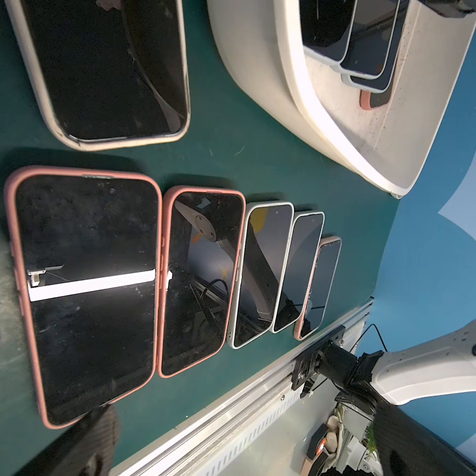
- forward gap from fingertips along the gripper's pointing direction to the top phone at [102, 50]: 0.09 metres
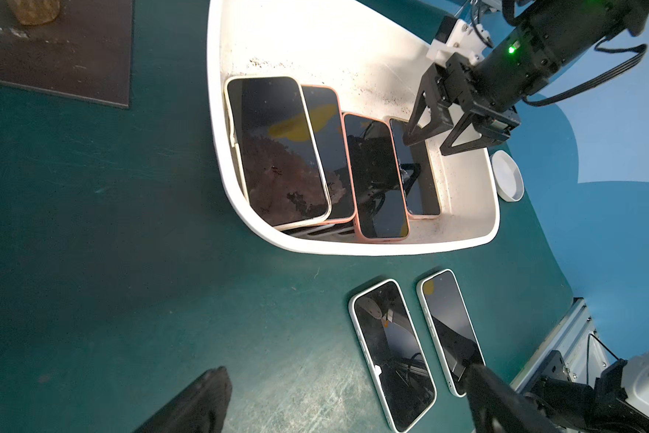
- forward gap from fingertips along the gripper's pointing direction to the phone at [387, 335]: 0.14 metres
